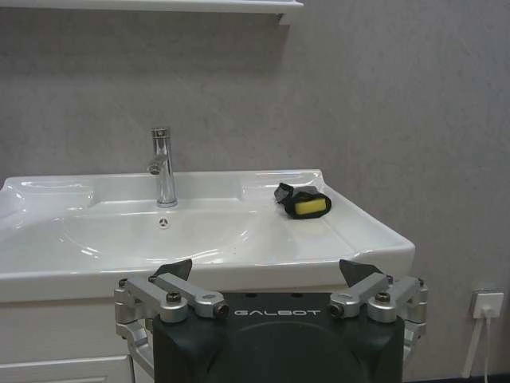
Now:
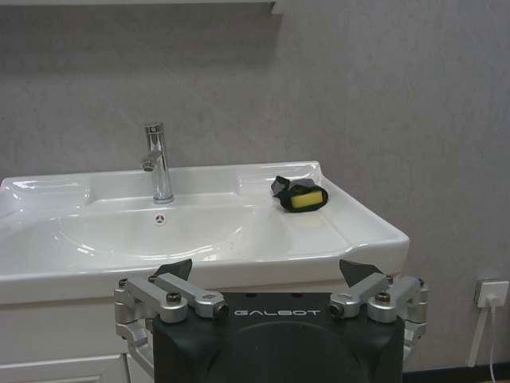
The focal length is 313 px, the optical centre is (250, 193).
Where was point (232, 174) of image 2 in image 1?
[235, 180]
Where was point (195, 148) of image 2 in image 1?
[200, 153]
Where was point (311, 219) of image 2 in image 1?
[315, 226]
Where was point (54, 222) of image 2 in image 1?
[58, 222]
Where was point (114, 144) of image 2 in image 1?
[119, 147]
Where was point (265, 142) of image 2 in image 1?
[269, 149]
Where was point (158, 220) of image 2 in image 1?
[161, 223]
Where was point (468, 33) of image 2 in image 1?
[467, 50]
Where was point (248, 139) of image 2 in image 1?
[252, 145]
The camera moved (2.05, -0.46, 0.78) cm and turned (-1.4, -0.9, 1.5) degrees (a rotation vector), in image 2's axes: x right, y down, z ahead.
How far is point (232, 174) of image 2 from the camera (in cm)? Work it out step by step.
In image 1: (235, 180)
Lens distortion: small
Without the rotation = (235, 180) rotated by (1.4, 0.9, -1.5) degrees = (239, 173)
Shift in x = 239 − 232 = 7 px, too small to triangulate
Estimated depth ≈ 80.6 cm
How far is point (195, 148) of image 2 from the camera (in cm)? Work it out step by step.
In image 1: (200, 153)
Lens distortion: small
Without the rotation = (200, 153) rotated by (1.4, 0.9, -1.5) degrees = (204, 147)
Shift in x = 204 − 195 = 9 px, too small to triangulate
Estimated depth ≈ 80.9 cm
